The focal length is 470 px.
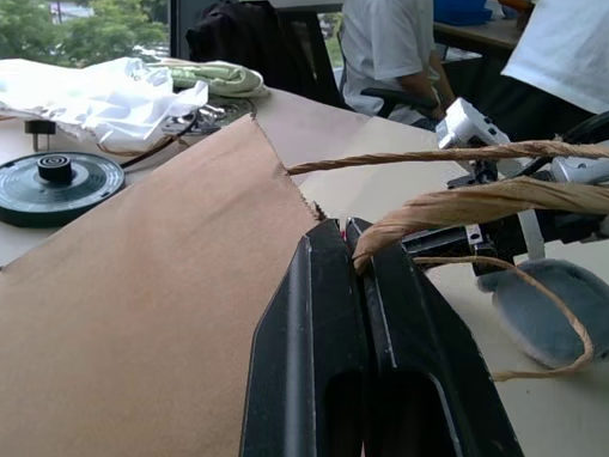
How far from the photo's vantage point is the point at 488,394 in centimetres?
6.1

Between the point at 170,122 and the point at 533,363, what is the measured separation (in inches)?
17.22

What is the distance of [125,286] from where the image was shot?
144mm

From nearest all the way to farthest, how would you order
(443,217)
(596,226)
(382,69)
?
(443,217) → (596,226) → (382,69)

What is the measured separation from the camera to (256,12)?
99.3 centimetres

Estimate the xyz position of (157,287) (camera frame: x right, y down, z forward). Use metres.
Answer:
(-0.042, 0.017, 0.135)

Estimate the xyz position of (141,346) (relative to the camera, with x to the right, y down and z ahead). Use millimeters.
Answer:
(-43, 31, 127)

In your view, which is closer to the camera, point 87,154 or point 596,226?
point 596,226

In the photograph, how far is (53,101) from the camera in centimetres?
51.4

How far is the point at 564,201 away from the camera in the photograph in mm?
72

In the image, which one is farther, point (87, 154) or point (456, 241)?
point (87, 154)

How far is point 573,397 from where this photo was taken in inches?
11.88

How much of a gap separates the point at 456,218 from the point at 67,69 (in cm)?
64.4

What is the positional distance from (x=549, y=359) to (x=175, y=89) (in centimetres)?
62.2

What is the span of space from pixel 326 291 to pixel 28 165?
1.505ft

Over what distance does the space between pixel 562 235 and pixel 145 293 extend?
0.842ft

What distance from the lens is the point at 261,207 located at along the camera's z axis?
13.0cm

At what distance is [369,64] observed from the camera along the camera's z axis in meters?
1.254

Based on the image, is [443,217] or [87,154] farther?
[87,154]

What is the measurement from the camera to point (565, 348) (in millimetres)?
298

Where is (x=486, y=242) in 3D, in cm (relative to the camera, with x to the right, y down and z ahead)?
(11.3, 0.8, 29.1)

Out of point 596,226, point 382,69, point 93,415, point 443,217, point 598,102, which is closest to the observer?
point 443,217

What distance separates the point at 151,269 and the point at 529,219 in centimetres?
22.7
